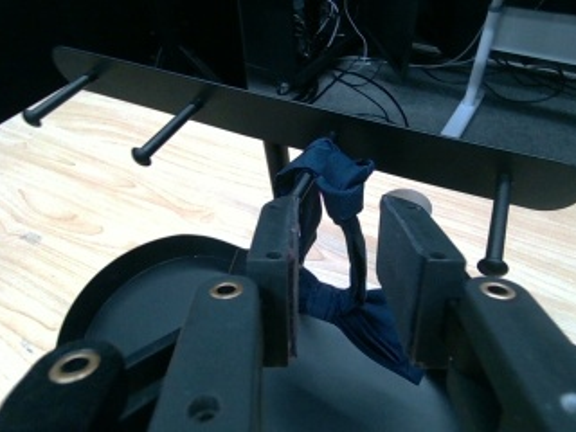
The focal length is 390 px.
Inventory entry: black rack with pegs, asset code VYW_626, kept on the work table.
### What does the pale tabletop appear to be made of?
Wood or wood-look laminate

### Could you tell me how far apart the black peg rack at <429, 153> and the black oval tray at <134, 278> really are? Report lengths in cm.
28.4 centimetres

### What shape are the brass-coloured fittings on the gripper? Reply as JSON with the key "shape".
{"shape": "round"}

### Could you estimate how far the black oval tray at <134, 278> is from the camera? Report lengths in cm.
34.3 centimetres

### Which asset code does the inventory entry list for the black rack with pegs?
VYW_626

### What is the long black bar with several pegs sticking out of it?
A peg rack

